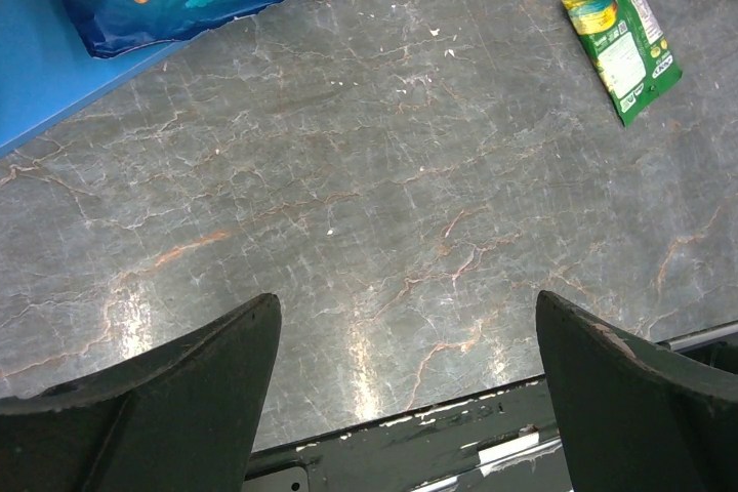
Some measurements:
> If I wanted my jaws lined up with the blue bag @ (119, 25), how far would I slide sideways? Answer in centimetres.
Approximately 18.2cm to the left.
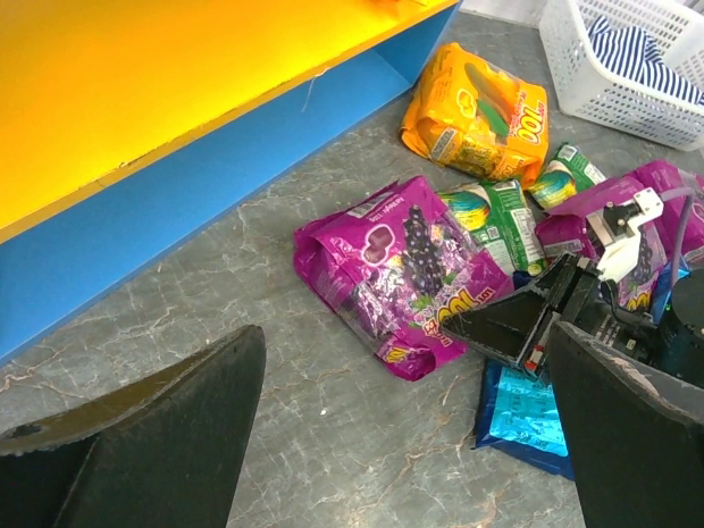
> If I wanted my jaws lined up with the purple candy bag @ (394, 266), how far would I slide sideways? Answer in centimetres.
Approximately 1.0cm to the left.
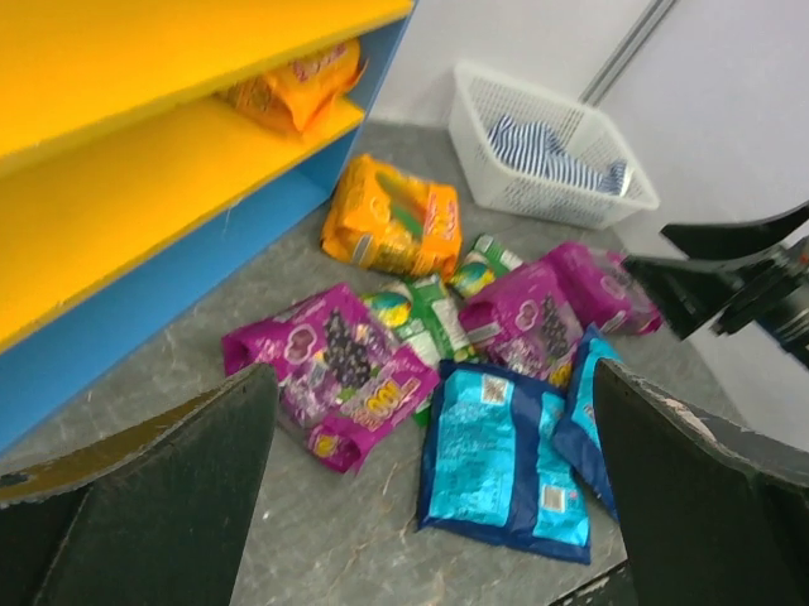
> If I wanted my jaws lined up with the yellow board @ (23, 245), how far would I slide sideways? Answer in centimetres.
Approximately 26.4cm to the left.
